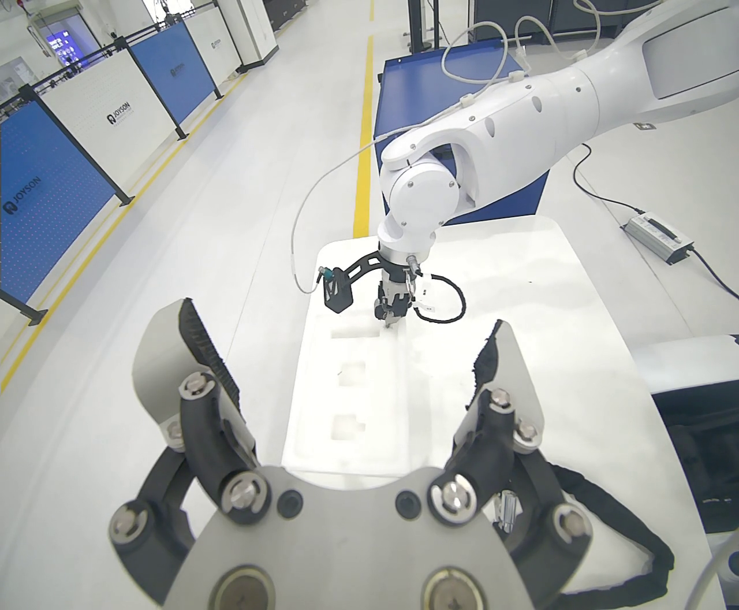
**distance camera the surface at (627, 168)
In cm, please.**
150 centimeters.

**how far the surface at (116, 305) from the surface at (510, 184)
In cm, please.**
234 centimeters.

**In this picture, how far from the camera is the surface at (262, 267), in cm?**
170 centimeters.

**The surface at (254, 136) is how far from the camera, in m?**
2.93 meters.

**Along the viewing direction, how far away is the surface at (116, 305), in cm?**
180 centimeters.

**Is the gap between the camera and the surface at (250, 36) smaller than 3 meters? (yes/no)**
No.

